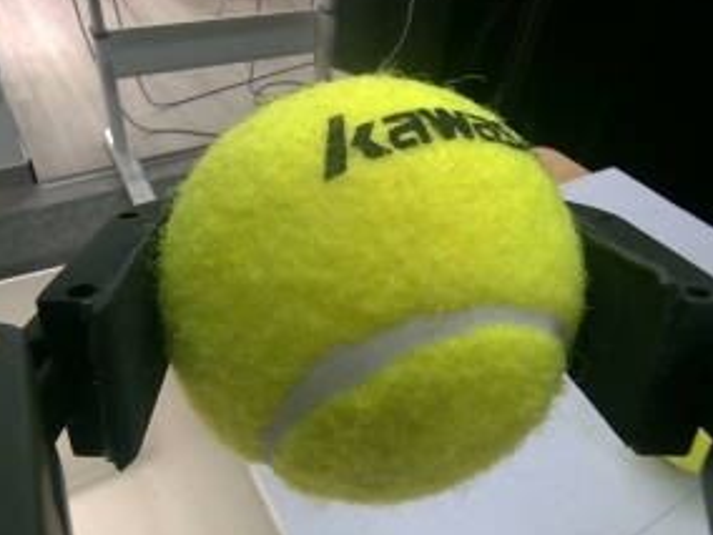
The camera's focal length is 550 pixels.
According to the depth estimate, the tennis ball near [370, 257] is 0.072 m from the camera.
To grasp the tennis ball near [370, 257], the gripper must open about 0.068 m.
